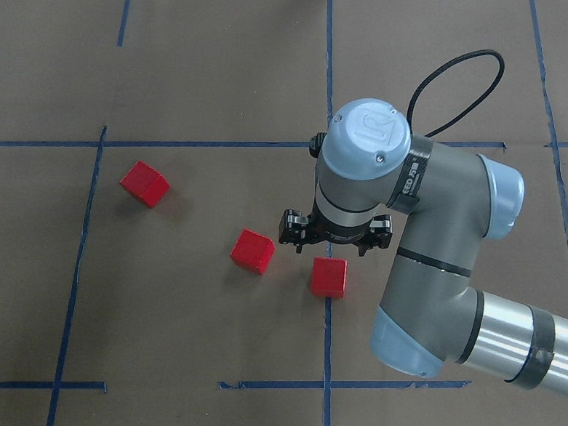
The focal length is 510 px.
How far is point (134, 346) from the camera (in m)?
0.77
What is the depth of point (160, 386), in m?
0.75
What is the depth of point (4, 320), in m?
0.79
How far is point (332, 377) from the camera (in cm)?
76.2
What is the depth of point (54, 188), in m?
0.86
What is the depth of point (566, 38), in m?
0.98
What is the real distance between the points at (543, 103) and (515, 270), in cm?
32.6
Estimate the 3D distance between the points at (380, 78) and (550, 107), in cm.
31.5
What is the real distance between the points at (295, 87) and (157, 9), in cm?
32.2
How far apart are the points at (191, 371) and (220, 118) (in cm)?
43.3
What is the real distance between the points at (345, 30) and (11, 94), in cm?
62.9
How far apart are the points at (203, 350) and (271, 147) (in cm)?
35.6
